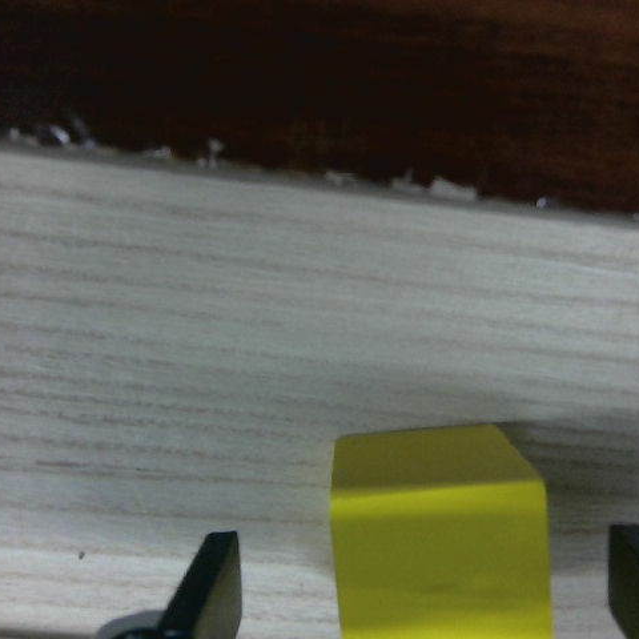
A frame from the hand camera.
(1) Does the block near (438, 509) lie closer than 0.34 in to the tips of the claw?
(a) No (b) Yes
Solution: a
